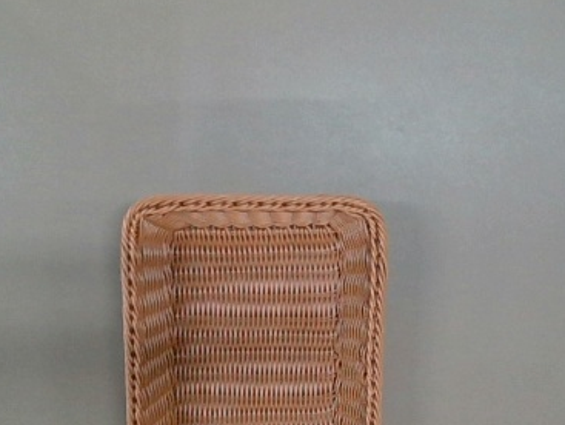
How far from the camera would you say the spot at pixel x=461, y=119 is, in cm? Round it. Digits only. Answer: 60
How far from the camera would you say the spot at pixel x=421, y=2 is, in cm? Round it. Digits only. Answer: 60
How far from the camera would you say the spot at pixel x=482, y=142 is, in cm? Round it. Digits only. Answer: 60
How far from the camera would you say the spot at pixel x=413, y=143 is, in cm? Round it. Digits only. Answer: 61
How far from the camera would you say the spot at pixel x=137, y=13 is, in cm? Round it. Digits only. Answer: 60
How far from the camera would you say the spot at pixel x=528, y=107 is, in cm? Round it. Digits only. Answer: 60
